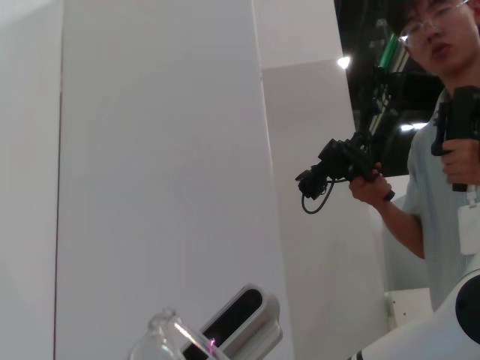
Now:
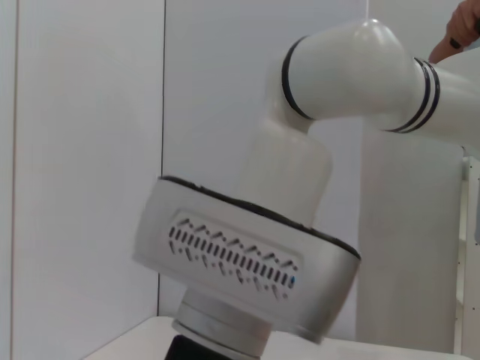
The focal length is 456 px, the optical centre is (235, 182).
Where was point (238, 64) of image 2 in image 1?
[143, 217]
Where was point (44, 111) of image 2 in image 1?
out of view
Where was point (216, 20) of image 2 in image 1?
[117, 174]
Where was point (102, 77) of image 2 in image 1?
out of view
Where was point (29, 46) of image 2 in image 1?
out of view
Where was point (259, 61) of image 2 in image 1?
[167, 213]
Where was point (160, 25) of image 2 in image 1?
[54, 182]
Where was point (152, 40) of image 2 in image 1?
[43, 199]
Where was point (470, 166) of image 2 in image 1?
[393, 302]
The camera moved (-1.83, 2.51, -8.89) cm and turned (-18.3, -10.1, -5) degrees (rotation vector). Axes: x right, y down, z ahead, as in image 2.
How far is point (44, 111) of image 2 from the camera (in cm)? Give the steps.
Match in image 1: out of view, so can't triangulate
Depth: about 60.5 cm
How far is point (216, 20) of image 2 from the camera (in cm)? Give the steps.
Match in image 1: (117, 174)
Lens distortion: small
Corrected for the turn = (117, 174) rotated by (18.3, 10.1, 5) degrees = (204, 17)
Parallax in x = 204 - 216 = -12 px
Pixels from centre = 204 - 235 = -31 px
Depth = (focal length * move right - pixels from centre * move ahead) / parallax = (456 * (-1.83) - (-31) * (-8.89)) / (-12) = (-834.48 - 275.59) / (-12) = -1110.07 / (-12) = 92.5 cm
